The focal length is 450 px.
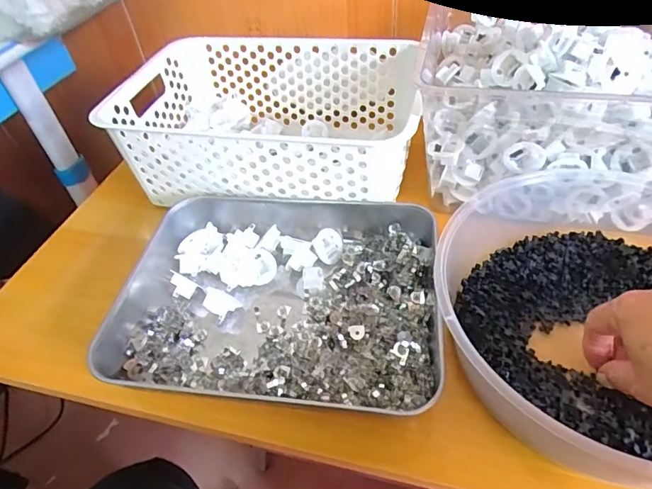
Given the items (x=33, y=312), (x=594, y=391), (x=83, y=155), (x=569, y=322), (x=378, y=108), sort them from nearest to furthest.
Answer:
(x=594, y=391)
(x=569, y=322)
(x=33, y=312)
(x=378, y=108)
(x=83, y=155)

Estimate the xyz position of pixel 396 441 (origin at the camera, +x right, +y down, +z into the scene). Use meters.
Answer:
(0.052, 0.146, 0.334)

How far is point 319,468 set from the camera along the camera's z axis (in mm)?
771

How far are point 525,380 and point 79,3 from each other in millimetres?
611

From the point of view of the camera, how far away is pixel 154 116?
0.505 m

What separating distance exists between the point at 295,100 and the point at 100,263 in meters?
0.320

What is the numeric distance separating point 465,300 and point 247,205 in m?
0.224

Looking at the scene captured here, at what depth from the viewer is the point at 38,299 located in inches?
19.16

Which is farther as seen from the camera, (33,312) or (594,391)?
(33,312)

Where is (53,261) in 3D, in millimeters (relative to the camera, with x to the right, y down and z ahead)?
(-303, 19, 500)

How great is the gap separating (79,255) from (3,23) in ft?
0.858

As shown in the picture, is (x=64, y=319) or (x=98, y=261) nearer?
(x=64, y=319)

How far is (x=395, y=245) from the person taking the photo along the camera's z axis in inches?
16.37

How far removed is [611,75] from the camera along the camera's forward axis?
0.372 m

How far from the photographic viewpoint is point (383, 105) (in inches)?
21.34

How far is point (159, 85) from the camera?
1.680 ft

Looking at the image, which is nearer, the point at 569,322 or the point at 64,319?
the point at 569,322

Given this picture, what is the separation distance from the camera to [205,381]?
0.351m

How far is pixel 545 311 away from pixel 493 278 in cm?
4.7

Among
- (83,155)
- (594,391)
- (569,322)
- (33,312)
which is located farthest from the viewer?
(83,155)

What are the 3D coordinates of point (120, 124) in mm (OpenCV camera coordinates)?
(-206, -121, 453)

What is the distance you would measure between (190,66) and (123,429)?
703 mm

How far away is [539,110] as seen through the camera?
39.3 centimetres
